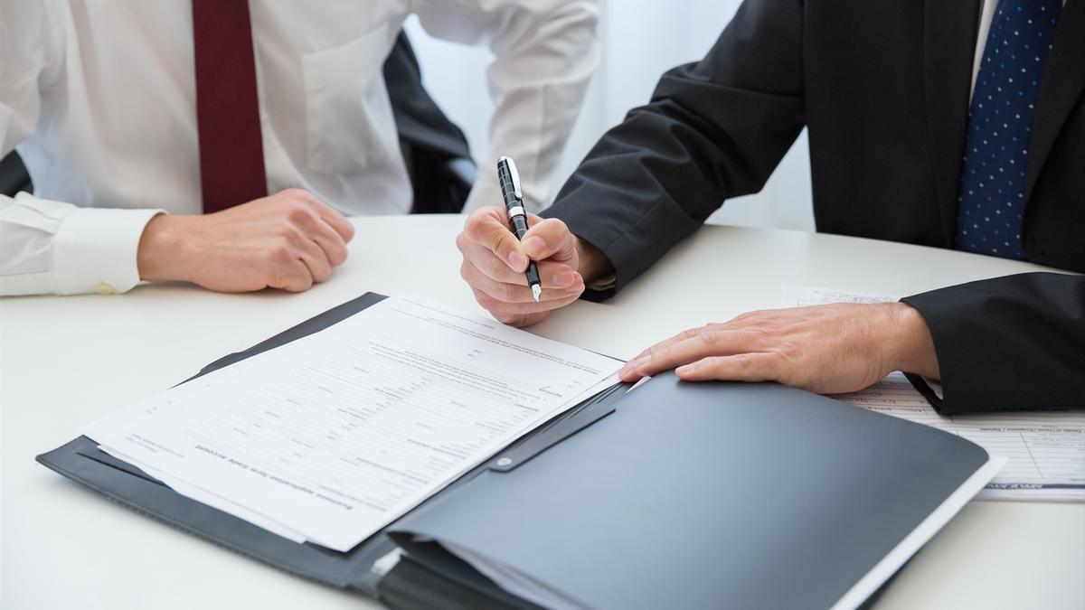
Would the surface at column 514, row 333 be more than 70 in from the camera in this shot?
No.
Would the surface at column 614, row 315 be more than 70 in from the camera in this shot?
No.
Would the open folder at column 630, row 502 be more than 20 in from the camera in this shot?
Yes.
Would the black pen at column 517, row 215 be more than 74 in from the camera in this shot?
No.
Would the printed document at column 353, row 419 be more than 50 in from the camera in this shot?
No.
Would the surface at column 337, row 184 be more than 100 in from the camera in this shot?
No.
